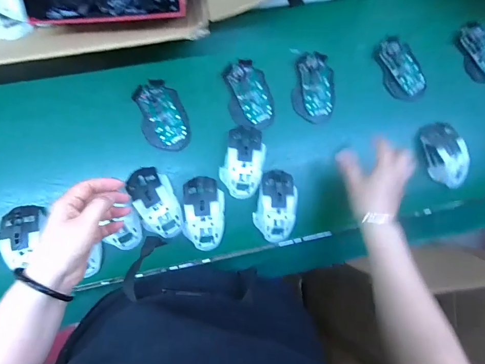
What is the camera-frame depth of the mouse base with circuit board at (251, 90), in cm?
54.2
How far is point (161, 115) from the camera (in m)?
0.52
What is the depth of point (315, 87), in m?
0.55
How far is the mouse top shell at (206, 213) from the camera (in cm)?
52.4
